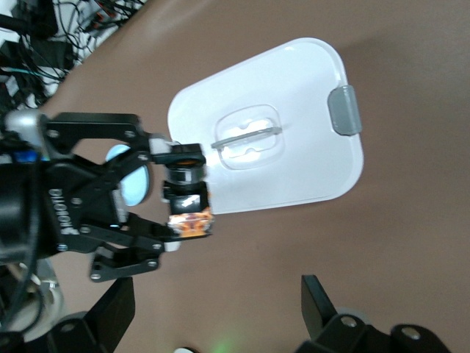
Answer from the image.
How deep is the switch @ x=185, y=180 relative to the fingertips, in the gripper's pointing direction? Approximately 9.9cm
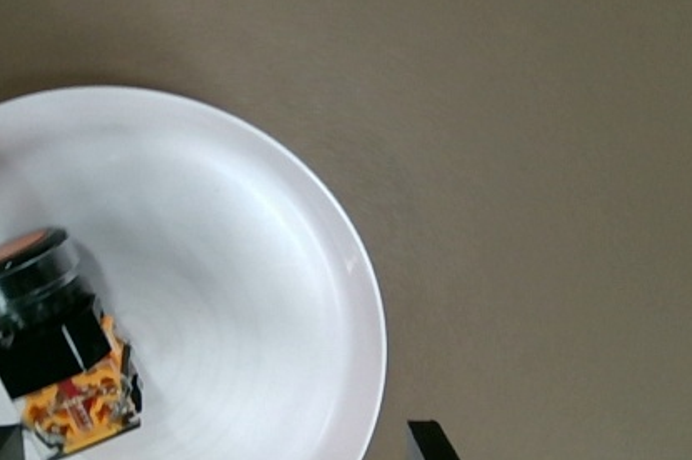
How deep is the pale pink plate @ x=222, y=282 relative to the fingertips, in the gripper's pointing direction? Approximately 6.6cm
